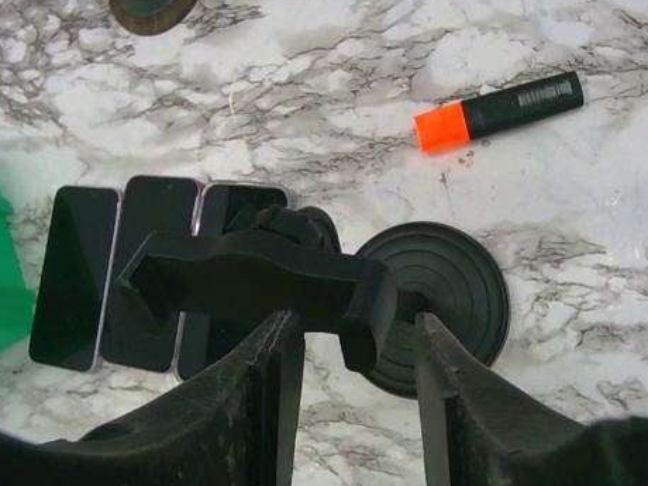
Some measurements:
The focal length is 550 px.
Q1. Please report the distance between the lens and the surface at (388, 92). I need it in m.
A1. 0.389

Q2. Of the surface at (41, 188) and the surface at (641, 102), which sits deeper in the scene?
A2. surface at (41, 188)

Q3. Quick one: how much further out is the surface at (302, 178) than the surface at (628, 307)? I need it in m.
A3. 0.097

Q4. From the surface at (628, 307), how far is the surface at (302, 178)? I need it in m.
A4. 0.233

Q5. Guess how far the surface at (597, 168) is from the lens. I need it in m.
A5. 0.326

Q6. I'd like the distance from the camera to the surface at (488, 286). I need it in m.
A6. 0.327

